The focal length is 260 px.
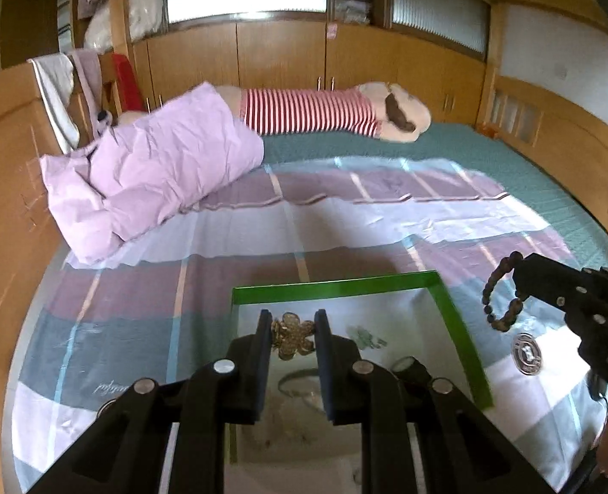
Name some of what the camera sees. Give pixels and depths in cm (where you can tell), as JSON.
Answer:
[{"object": "gold flower-shaped brooch", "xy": [292, 336], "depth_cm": 11.4}, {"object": "folded pink quilt", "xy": [155, 167], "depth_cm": 46.6}, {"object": "green-rimmed tray", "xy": [458, 321], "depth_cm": 27.8}, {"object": "striped plush toy", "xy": [334, 107], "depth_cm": 89.7}, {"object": "bracelet", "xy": [501, 293]}, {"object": "green spread", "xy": [548, 184]}]

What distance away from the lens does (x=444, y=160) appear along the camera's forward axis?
0.74m

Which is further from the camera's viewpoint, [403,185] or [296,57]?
[296,57]

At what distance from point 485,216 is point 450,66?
3.568ft

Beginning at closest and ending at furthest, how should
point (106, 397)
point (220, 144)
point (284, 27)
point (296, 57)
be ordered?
point (106, 397)
point (220, 144)
point (284, 27)
point (296, 57)

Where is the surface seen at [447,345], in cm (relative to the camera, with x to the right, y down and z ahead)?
(19.4, 13.1, 29.6)

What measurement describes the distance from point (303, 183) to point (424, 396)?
59.3 centimetres

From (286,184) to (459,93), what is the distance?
4.376 ft

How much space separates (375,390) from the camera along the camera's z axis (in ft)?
0.22

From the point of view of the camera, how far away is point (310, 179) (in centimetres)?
63.9

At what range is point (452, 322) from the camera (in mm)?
292

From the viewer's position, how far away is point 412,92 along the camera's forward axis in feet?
3.69

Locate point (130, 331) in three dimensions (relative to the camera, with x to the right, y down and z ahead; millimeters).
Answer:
(-259, 127, 316)

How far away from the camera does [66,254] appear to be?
0.40 m

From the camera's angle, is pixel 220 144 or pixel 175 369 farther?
pixel 220 144

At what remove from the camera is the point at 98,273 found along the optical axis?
1.280 feet

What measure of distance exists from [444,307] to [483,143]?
1.25 metres

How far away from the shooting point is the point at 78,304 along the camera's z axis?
1.094 feet
